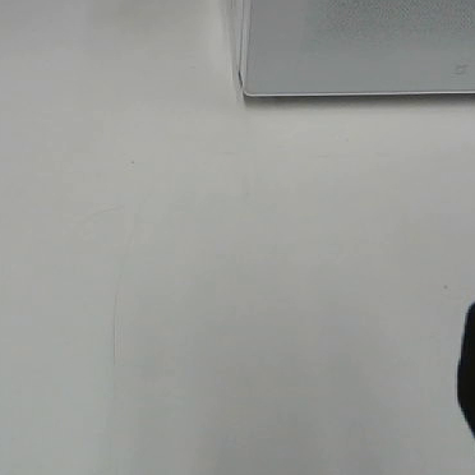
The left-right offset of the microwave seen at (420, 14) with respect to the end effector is 164 mm right.
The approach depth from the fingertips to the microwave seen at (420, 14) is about 405 mm.
